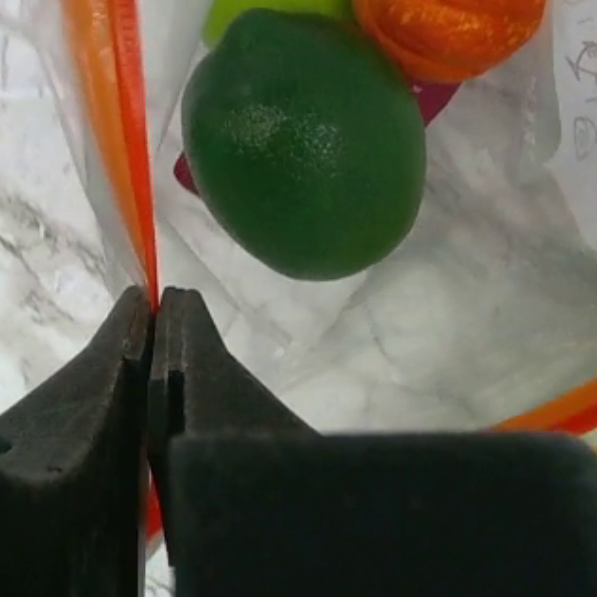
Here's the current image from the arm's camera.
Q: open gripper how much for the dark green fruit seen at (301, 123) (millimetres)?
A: 76
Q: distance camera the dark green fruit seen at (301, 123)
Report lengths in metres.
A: 0.195
